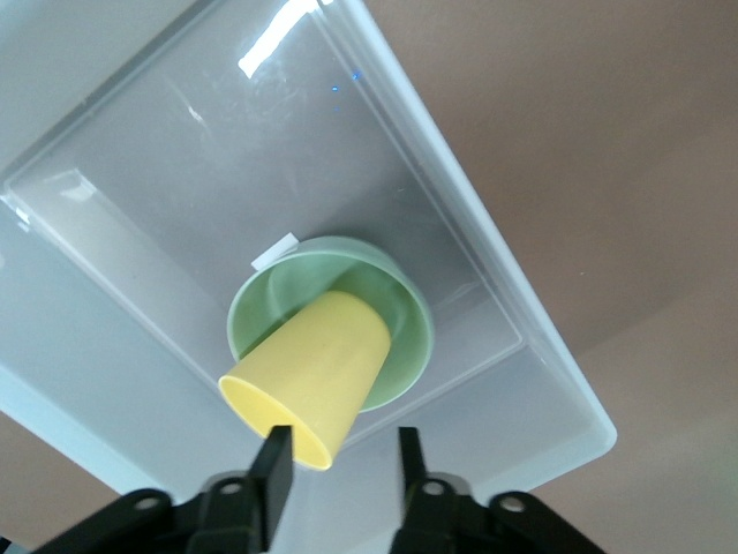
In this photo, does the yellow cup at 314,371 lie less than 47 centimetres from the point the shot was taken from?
yep

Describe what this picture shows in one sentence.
A yellow cup lies tipped over in a round green bowl inside a clear plastic bin, with two black gripper fingers at the bottom of the view.

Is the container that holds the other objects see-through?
Yes, the container is see-through.

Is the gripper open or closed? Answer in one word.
Open

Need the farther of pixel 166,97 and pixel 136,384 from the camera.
pixel 136,384

